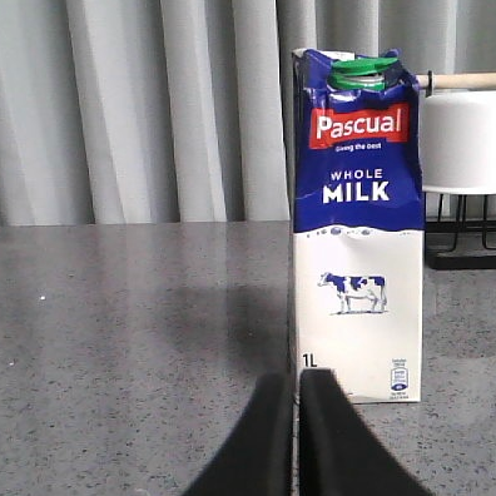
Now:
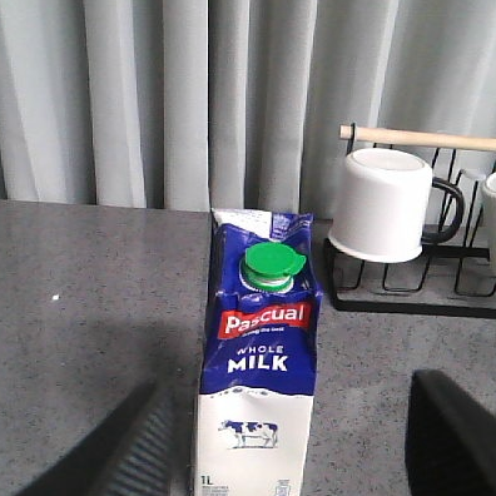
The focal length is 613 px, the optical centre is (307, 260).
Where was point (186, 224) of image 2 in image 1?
[267, 227]
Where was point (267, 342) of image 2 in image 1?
[363, 165]
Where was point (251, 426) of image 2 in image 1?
[354, 282]
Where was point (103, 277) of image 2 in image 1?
[188, 261]
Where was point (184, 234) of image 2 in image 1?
[266, 233]
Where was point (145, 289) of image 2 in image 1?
[231, 267]
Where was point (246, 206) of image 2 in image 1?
hidden
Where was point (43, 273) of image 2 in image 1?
[129, 262]
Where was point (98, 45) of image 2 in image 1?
[176, 58]
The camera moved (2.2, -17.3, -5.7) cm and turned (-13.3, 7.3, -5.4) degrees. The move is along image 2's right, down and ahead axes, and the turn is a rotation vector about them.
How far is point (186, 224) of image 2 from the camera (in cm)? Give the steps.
Match in image 1: (267, 227)
Lens distortion: small
Corrected for the turn = (267, 227) rotated by (13.3, -7.3, 5.4) degrees = (194, 70)
Shift in y = 70 − 224 = -154 px
Pixels from centre = 70 − 260 = -190 px
Depth = (focal length × move down − pixels from centre × move ahead) ÷ shift = (613 × (-17.3) − (-190) × (-5.7)) ÷ (-154) = (-10604.9 − 1083) ÷ (-154) = -11687.9 ÷ (-154) = 75.9 cm
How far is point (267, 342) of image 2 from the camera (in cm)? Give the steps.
Match in image 1: (363, 165)
Lens distortion: small
Corrected for the turn = (363, 165) rotated by (13.3, -7.3, 5.4) degrees = (302, 14)
Shift in y = 14 − 342 = -328 px
Pixels from centre = 14 − 260 = -246 px
Depth = (focal length × move down − pixels from centre × move ahead) ÷ shift = (613 × (-17.3) − (-246) × (-5.7)) ÷ (-328) = (-10604.9 − 1402.2) ÷ (-328) = -12007.1 ÷ (-328) = 36.6 cm
